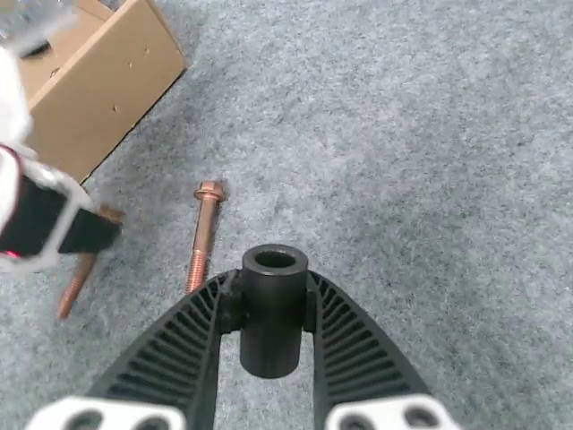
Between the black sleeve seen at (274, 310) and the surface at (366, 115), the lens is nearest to the black sleeve seen at (274, 310).
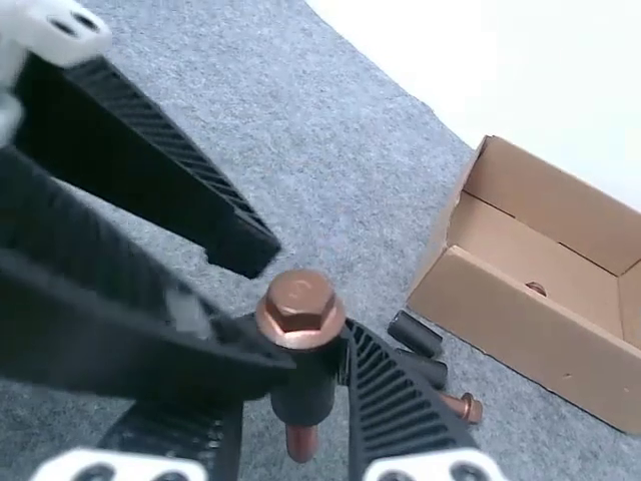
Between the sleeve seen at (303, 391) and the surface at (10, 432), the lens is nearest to the sleeve seen at (303, 391).
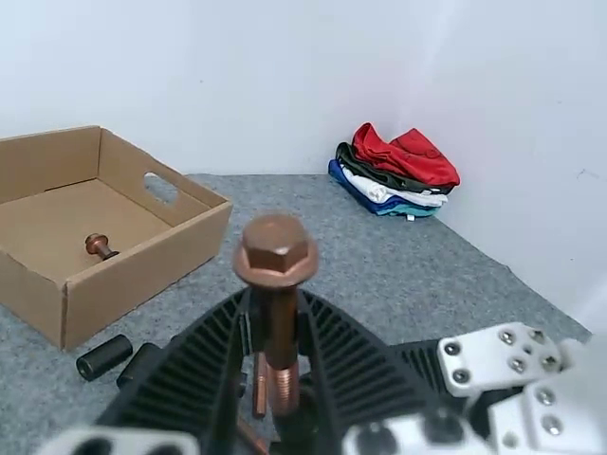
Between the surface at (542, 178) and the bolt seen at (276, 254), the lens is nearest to the bolt seen at (276, 254).
